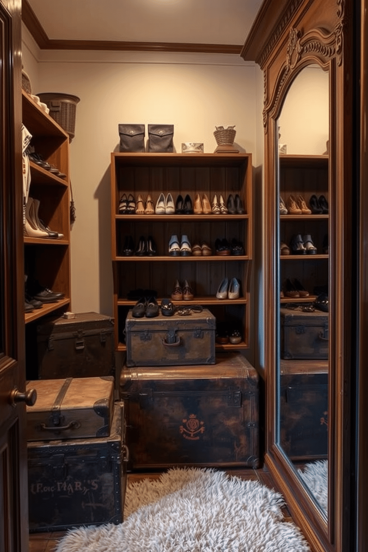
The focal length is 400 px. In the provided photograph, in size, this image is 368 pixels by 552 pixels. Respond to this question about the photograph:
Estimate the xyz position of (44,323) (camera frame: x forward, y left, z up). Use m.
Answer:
(2.40, 0.84, -0.29)

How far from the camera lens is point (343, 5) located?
4.26ft

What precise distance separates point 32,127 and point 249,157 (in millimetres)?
1384

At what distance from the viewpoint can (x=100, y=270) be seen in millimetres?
2953

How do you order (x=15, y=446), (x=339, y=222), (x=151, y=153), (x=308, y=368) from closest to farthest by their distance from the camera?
(x=15, y=446), (x=339, y=222), (x=308, y=368), (x=151, y=153)

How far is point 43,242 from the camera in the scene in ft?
7.05

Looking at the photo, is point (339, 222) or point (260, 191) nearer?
point (339, 222)

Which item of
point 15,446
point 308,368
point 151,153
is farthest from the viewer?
point 151,153

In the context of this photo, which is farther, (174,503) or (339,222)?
(174,503)

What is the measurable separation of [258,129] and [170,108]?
660 mm

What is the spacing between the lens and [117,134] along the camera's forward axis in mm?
2904

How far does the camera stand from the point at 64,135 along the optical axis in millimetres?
2594

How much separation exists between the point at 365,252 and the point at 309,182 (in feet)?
2.07

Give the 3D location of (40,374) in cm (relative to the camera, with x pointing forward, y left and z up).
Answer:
(236, 85, -58)

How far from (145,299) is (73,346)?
0.57m

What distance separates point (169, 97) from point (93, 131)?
61 cm

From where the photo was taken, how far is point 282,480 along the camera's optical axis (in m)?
2.04

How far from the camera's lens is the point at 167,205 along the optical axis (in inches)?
107

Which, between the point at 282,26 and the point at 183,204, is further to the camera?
the point at 183,204

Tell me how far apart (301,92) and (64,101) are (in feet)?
5.27

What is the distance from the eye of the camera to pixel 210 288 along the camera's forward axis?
2.96 meters

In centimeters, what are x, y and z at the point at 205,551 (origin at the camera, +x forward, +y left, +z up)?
(165, -9, -114)

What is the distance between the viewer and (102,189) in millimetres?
2924
